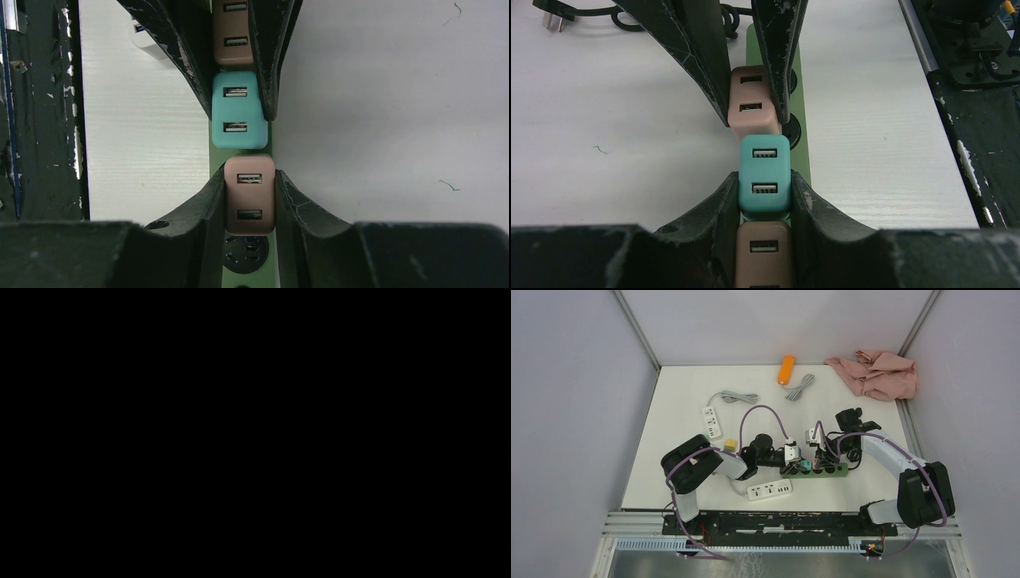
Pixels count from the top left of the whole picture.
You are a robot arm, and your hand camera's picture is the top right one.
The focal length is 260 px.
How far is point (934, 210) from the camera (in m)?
0.191
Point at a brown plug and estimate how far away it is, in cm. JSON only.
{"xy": [763, 252], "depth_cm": 11.2}
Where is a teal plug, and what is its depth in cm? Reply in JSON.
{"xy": [764, 181], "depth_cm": 12.5}
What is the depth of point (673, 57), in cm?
10.9
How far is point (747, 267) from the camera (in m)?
0.109
